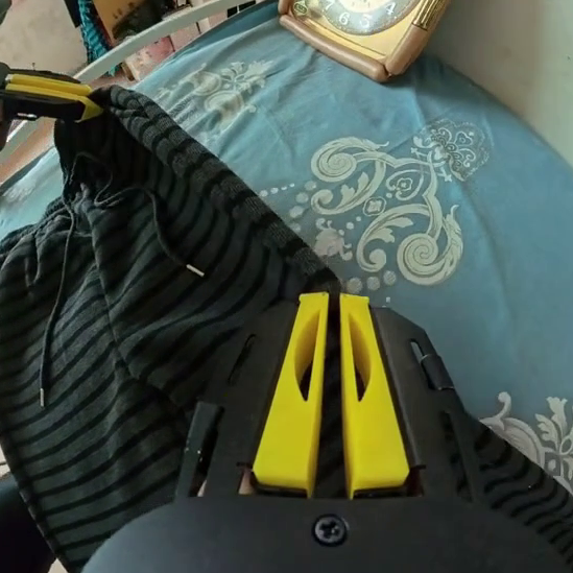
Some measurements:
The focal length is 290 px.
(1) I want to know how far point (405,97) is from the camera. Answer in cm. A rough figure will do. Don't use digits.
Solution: forty-one centimetres
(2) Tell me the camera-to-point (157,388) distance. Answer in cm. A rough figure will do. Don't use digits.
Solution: twenty-eight centimetres
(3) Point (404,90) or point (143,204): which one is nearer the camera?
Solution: point (143,204)
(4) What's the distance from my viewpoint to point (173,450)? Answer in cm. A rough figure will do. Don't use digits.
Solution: twenty-seven centimetres
